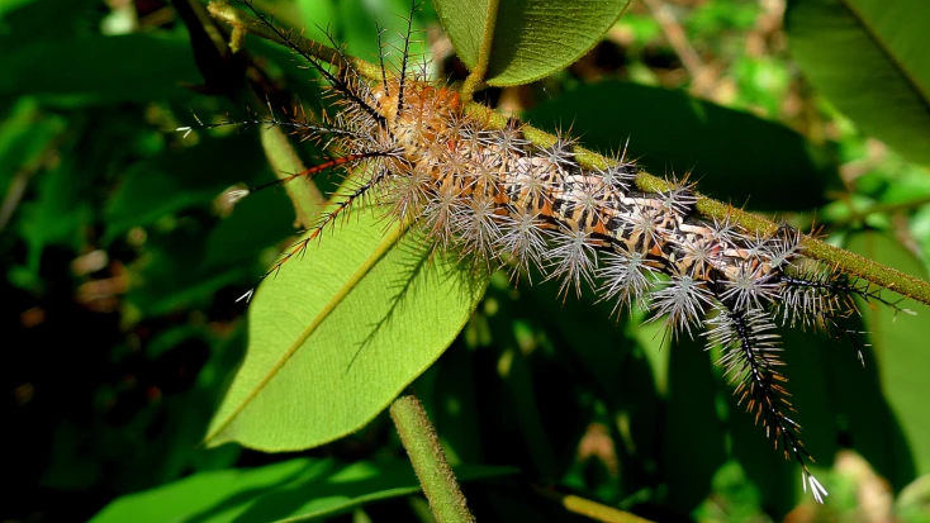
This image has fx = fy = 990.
What's the z-distance of the green leaf located at <697, 142> from the camera in m? Use a full sentence. -> From the viewpoint of this photo, the green leaf located at <697, 142> is 0.115 m away.
Report the depth value at the sunlit leaf located at <341, 336>. In m, please. Use a full sentence. -> The range from the camera to the sunlit leaf located at <341, 336> is 0.097 m.
